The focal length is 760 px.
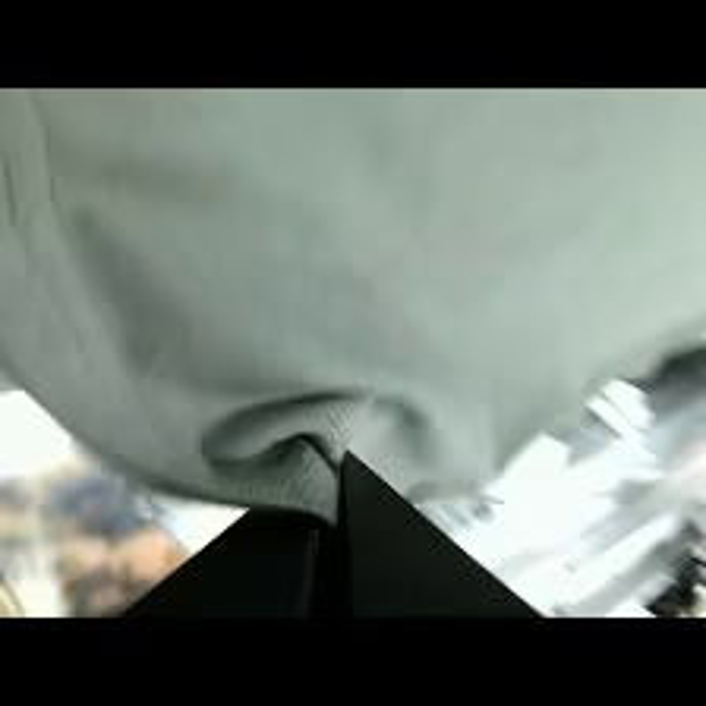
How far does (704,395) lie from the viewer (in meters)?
0.425
